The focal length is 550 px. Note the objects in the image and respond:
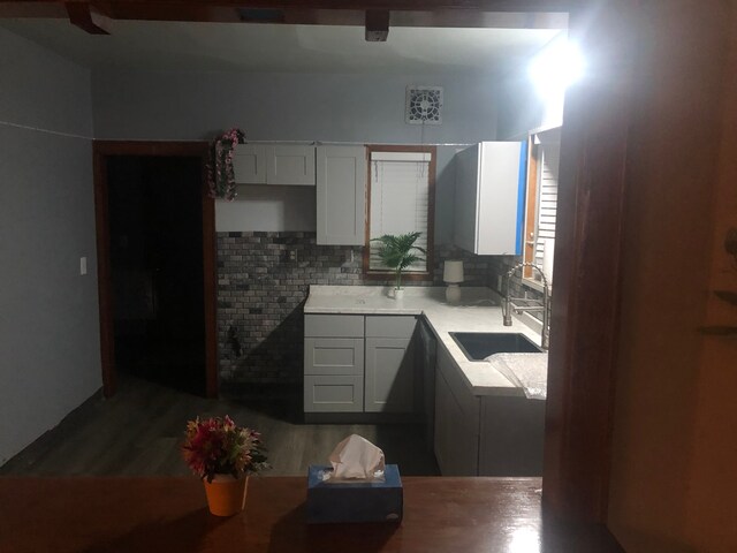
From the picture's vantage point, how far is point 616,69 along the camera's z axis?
39.5 inches

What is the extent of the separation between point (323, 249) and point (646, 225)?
356cm

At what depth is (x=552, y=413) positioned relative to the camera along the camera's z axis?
3.81 feet

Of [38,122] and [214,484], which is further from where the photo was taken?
[38,122]

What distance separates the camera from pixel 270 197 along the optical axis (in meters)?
4.41

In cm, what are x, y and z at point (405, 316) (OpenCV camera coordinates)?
(26, 28, 391)

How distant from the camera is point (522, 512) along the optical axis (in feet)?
3.85

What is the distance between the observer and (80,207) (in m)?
4.07

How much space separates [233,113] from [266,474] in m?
2.67

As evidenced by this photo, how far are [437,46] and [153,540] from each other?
3.15 meters

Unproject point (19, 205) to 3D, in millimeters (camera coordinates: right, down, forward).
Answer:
(-2082, -422, 3301)

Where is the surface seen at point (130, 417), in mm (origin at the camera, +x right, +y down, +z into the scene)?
(-1778, 1055, 4145)

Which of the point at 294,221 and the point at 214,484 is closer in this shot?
the point at 214,484

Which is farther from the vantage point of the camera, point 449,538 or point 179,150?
point 179,150

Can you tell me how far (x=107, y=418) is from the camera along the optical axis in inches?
162

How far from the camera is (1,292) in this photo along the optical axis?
3.13 meters

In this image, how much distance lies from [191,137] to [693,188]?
402 cm

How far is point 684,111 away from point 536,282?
2.51 meters

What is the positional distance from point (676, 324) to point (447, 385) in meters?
2.13

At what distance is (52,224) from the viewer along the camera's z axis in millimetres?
3684

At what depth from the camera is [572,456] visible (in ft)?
3.63

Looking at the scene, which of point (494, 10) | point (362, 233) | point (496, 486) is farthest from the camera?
point (362, 233)

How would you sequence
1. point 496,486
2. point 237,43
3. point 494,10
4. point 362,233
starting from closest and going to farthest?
point 494,10
point 496,486
point 237,43
point 362,233
